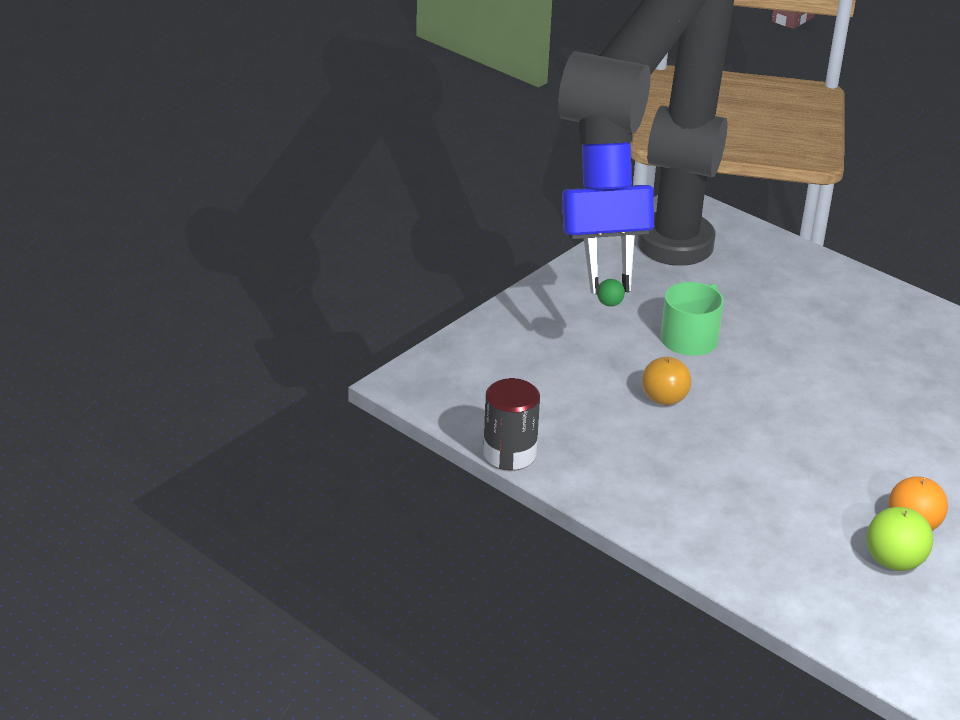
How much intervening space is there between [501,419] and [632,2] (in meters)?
3.135

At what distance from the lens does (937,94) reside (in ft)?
15.437

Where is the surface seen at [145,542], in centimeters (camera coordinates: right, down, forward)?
(-62.4, 34.0, 313.6)

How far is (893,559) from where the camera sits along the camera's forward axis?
7.026 feet

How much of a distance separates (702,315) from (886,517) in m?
0.481

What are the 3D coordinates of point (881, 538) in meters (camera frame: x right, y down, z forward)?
(0.512, 0.228, 2.144)

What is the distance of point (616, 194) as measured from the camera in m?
2.361

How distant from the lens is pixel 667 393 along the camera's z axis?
241.0cm

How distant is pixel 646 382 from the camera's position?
242.3 centimetres

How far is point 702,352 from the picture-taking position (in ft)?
8.366

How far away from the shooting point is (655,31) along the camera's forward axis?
7.809 ft

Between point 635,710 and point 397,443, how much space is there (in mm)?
818

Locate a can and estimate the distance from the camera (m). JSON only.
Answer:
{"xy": [511, 424], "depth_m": 2.266}

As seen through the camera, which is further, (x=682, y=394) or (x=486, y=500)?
(x=486, y=500)

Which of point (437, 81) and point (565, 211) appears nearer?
point (565, 211)

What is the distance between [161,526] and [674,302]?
114.7cm

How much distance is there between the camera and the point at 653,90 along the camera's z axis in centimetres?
367.3

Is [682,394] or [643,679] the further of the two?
[643,679]
